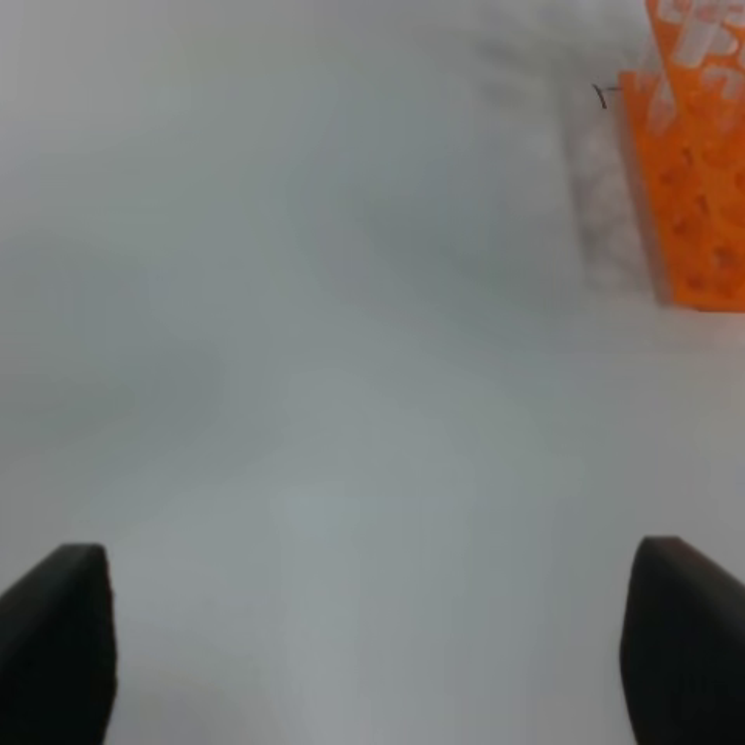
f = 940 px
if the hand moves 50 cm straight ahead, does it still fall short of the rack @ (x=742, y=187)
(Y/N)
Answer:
N
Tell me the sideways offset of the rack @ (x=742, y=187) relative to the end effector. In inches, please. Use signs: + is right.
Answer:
6.6
